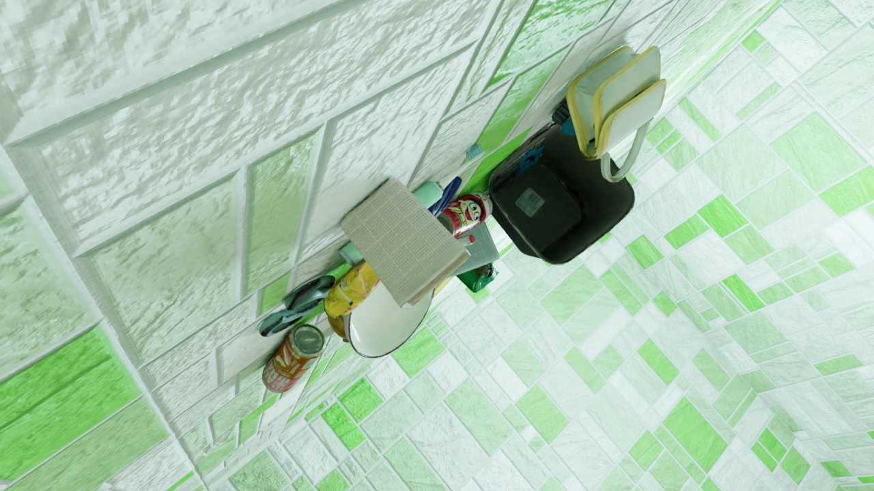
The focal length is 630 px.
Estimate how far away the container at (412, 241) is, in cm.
67.0
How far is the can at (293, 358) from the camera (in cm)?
98.1
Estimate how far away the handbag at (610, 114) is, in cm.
92.3
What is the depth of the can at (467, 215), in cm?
98.9
